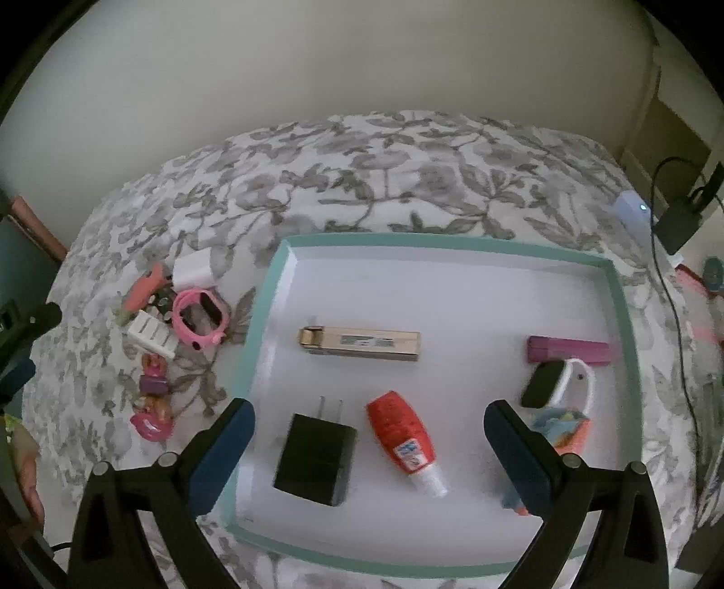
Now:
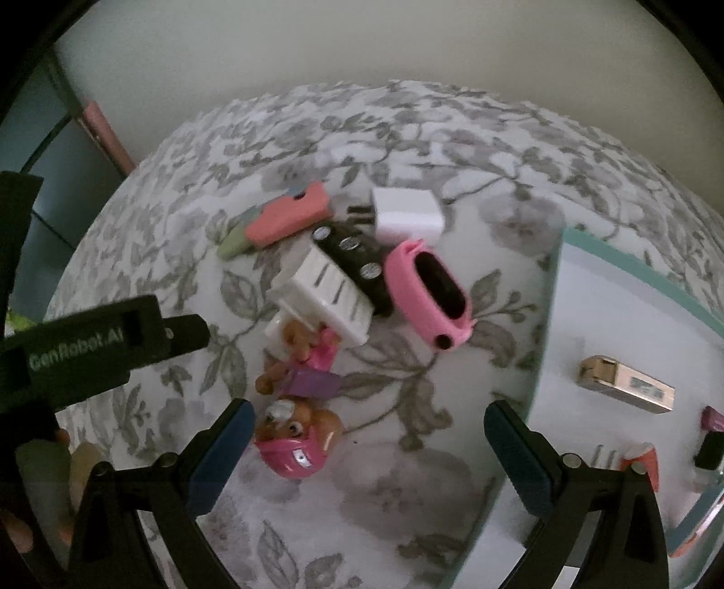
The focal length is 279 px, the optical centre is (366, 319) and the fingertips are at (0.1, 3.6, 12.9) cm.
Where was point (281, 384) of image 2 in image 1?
[141, 390]
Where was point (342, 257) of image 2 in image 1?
[162, 310]
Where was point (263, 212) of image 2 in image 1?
[133, 290]
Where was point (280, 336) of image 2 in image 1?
[141, 364]
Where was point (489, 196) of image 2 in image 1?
[256, 230]
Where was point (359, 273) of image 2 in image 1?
[165, 318]
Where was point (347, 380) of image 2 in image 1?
[176, 381]
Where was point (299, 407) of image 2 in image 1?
[148, 398]
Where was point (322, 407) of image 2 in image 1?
[165, 399]
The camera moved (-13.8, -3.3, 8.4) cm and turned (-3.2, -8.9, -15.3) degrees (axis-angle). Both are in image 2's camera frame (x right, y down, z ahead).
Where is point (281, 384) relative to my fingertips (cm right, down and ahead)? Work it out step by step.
Match in image 1: (141, 390)
Lens distortion: too large to triangulate
Depth ≈ 13.4 cm
Right of the camera ≈ -4.3 cm
Down from the camera ≈ 3.3 cm
Offset = (right, down, depth) - fingertips = (-4.3, 3.3, 13.4) - (0.1, 3.6, 12.9) = (-4.4, -0.3, 0.5) cm
Between the fingers? maybe
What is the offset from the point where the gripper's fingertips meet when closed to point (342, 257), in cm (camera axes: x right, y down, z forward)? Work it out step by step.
Match in image 1: (162, 310)
Lens distortion: too large to triangulate
Depth ≈ 15.2 cm
Right of the camera = (x - centre x) * depth / focal length = (342 - 366) * 15.2 / 279 = -1.3 cm
Down from the camera = (y - centre y) * depth / focal length = (257 - 319) * 15.2 / 279 = -3.4 cm
Offset = (right, down, depth) - fingertips = (-1.3, -3.4, 15.2) - (0.1, 3.6, 12.9) = (-1.4, -7.0, 2.3) cm
Between the fingers? no
